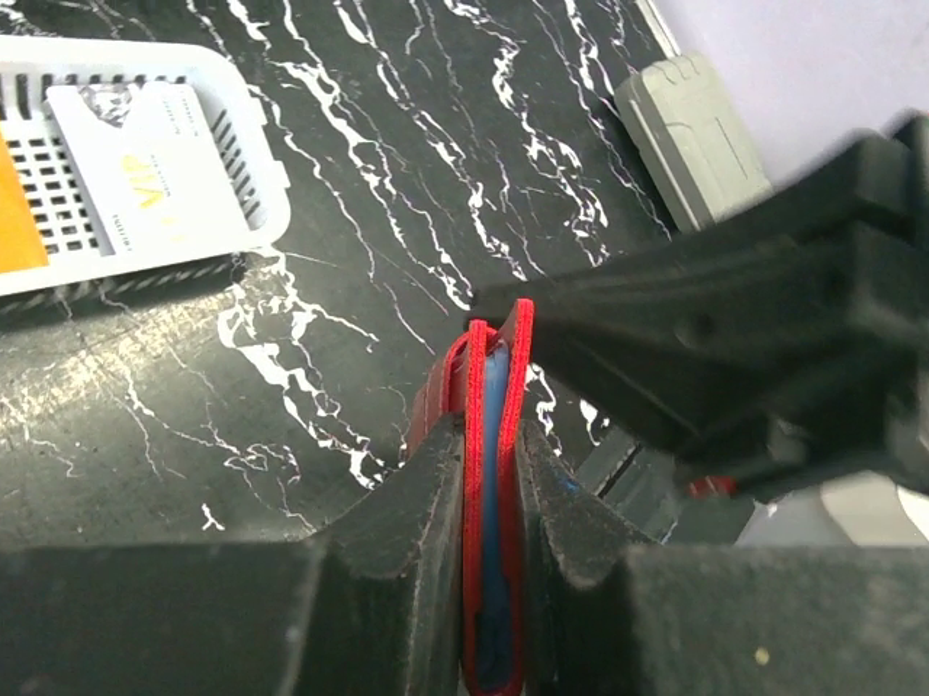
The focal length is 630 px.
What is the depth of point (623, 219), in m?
0.547
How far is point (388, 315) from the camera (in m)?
0.390
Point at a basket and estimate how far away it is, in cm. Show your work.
Position in the image: (10, 65)
Edges: (92, 41), (92, 292)
Size in pixels = 292 - 41 = 251 px
Physical size ≈ 11.5 cm
Depth = focal length × physical size / size in pixels = 630 × 11.5 / 251 = 28.9 cm
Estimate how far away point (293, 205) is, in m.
0.368
